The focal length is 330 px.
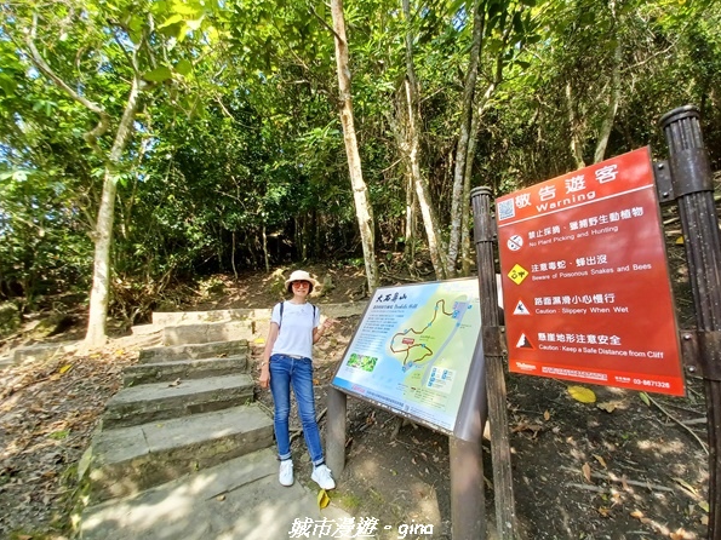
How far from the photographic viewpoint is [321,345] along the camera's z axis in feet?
15.8

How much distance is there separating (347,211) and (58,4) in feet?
18.2

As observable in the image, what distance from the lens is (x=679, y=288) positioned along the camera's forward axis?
12.6 feet

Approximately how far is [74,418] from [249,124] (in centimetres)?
644

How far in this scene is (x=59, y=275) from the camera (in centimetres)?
765

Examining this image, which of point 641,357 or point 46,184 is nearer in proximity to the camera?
point 641,357

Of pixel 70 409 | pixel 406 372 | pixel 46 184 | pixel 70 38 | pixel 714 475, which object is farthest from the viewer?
pixel 70 38

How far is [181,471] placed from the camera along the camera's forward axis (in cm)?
268

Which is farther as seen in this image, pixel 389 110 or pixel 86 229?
pixel 86 229

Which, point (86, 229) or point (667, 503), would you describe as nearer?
point (667, 503)

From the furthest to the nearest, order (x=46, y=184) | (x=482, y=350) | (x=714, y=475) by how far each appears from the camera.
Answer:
(x=46, y=184)
(x=482, y=350)
(x=714, y=475)

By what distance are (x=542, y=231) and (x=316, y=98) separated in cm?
577

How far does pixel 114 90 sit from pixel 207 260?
460 cm

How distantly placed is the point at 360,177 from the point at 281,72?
9.03ft

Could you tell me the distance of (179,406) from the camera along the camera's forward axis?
10.7 ft

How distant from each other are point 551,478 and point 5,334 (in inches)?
364

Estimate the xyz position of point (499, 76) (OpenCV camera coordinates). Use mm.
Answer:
(1502, -2084, 3578)

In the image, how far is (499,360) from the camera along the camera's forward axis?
168 cm

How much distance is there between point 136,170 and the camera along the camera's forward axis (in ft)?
16.0

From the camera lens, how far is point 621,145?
7.90 meters

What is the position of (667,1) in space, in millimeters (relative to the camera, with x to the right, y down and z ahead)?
(5040, -4415, 5452)

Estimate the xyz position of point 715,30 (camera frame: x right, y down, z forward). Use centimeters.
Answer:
(707, -477, 660)

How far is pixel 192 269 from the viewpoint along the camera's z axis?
8556 mm
